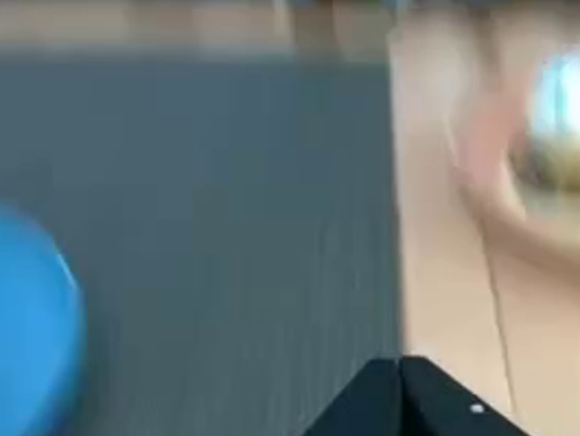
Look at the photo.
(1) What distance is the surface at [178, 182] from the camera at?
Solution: Roughly 16.5 inches
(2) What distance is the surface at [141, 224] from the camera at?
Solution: Roughly 15.4 inches
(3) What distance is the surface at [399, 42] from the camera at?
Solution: Roughly 21.6 inches
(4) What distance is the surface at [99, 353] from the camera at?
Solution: Roughly 12.8 inches
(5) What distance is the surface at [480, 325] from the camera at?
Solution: Roughly 12.9 inches
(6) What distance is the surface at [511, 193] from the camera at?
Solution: Roughly 14.5 inches
